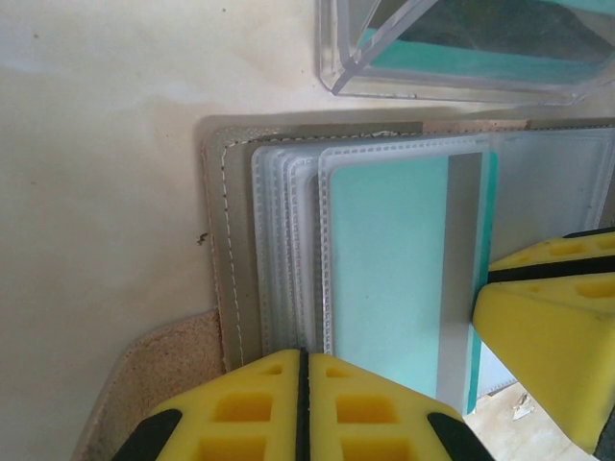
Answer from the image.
**The surface at (426, 88) — depth (centimeters)? Round it. Use a full sentence.**
The z-distance from the camera to the surface at (426, 88) is 10 cm.

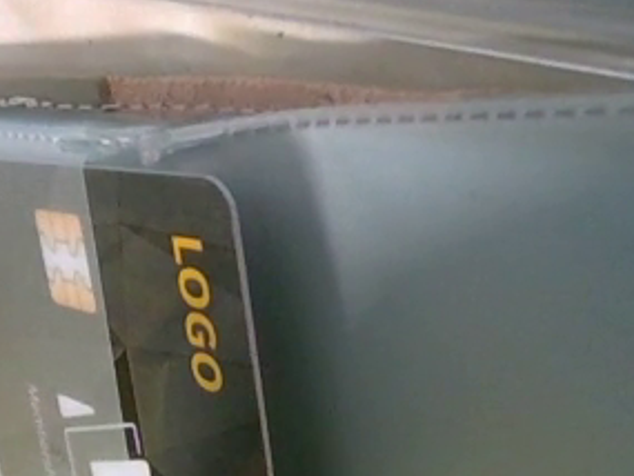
**The surface at (38, 130) — depth (centimeters)? Round it. Use a full sentence.**
The z-distance from the camera to the surface at (38, 130) is 9 cm.

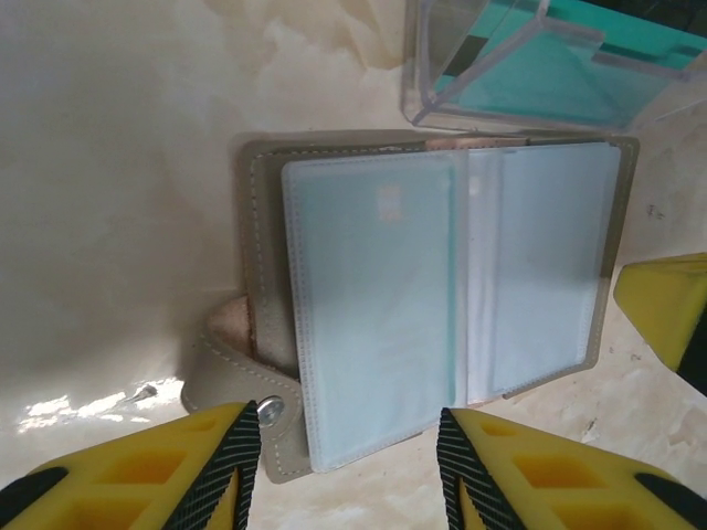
**The surface at (330, 115) — depth (centimeters)? Round it. Use a full sentence.**
The z-distance from the camera to the surface at (330, 115) is 12 cm.

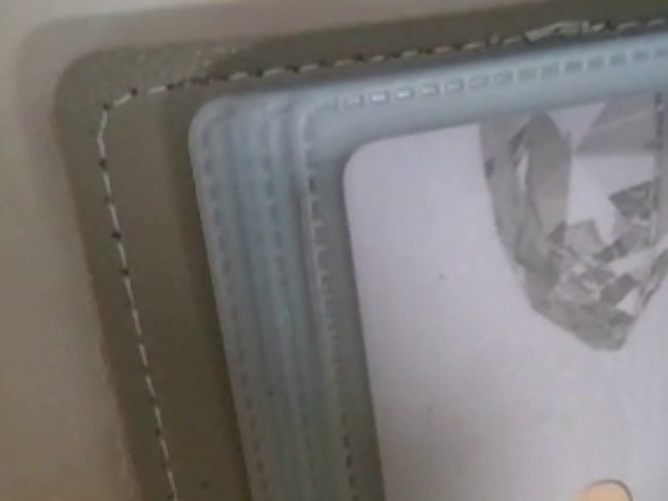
**The surface at (80, 378) — depth (centimeters)? Round it. Use a full sentence.**
The z-distance from the camera to the surface at (80, 378) is 8 cm.

